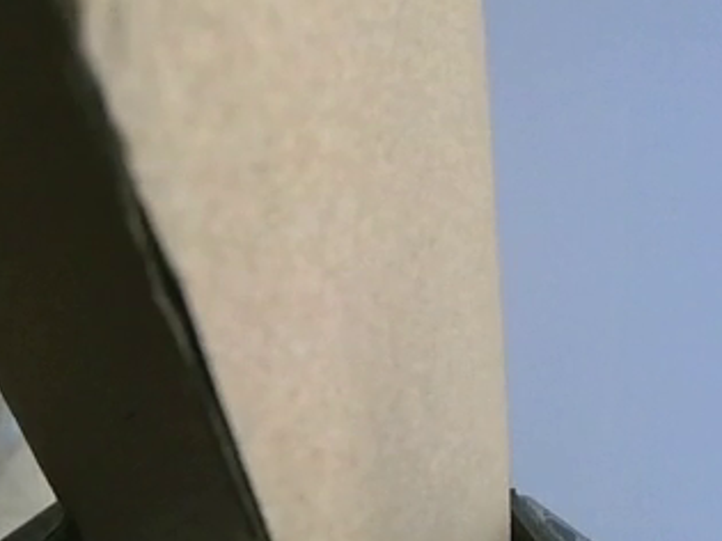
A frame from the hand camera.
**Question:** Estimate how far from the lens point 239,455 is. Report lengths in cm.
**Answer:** approximately 7.3 centimeters

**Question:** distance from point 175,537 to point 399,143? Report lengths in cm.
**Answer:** approximately 4.4 centimeters

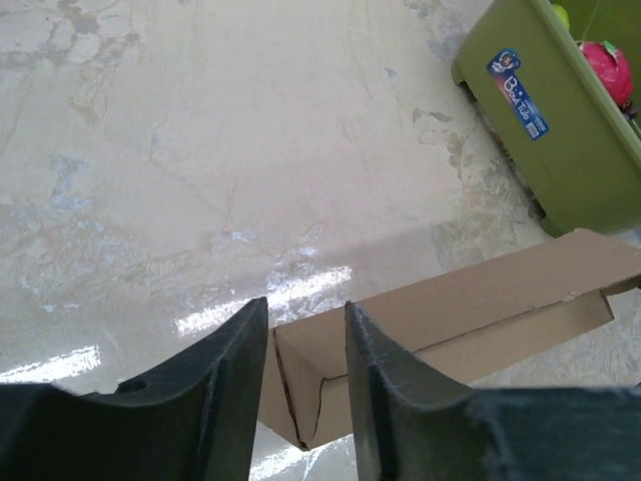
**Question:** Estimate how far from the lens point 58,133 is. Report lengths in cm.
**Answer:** approximately 36.8 centimeters

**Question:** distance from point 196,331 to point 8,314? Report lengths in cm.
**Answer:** approximately 14.7 centimeters

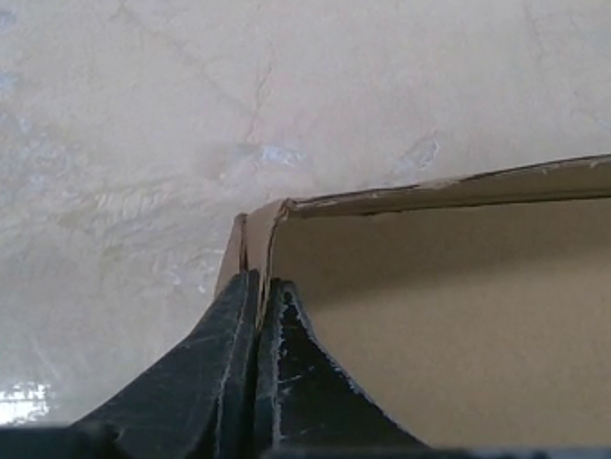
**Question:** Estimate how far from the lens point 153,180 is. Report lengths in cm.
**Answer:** approximately 35.4 centimeters

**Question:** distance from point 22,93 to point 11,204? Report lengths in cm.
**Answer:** approximately 6.0 centimeters

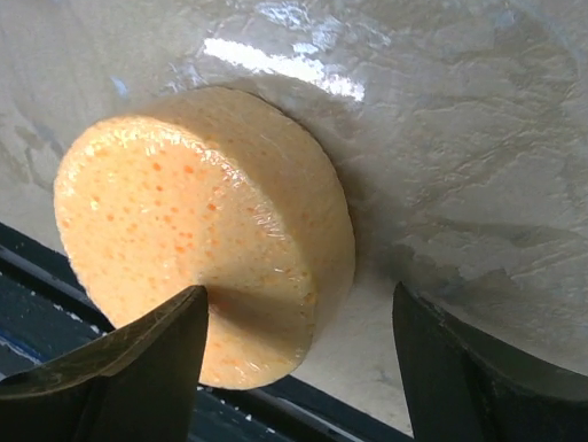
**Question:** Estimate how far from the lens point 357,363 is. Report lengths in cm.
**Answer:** approximately 18.5 centimeters

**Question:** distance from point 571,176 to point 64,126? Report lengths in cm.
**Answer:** approximately 20.2 centimeters

